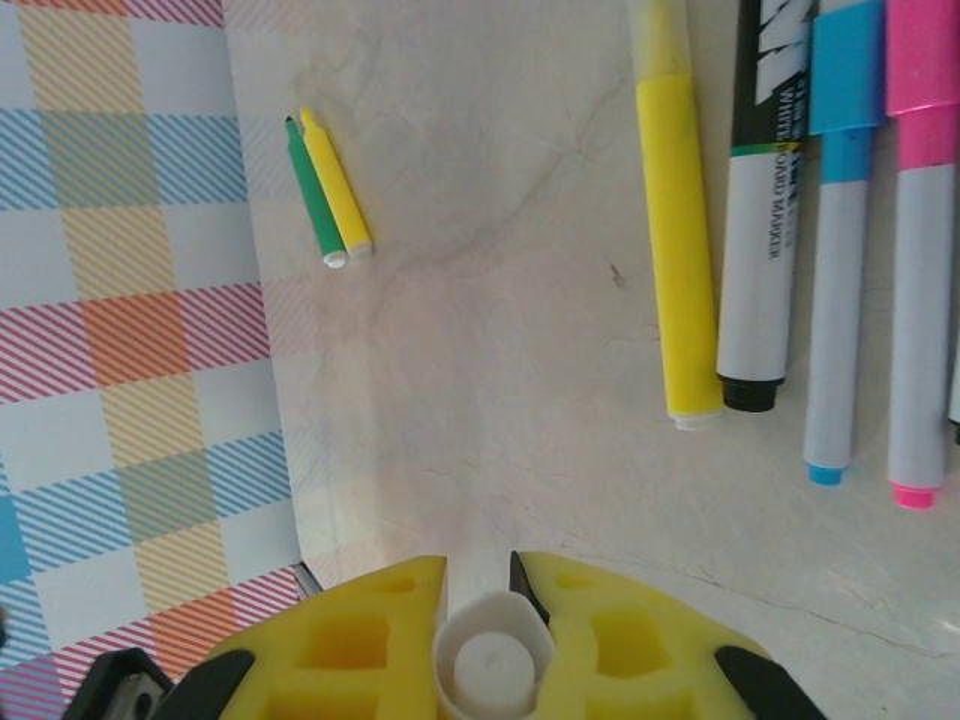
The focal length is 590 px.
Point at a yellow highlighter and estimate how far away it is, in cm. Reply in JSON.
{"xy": [675, 242], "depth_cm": 16.5}
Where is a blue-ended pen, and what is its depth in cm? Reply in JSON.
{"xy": [839, 300], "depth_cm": 13.5}
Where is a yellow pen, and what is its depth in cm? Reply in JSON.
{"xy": [338, 186], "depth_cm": 36.4}
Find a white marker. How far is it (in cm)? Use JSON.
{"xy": [758, 287], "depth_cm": 14.7}
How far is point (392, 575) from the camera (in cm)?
8.0
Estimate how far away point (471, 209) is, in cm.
26.4
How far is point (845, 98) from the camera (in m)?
0.124
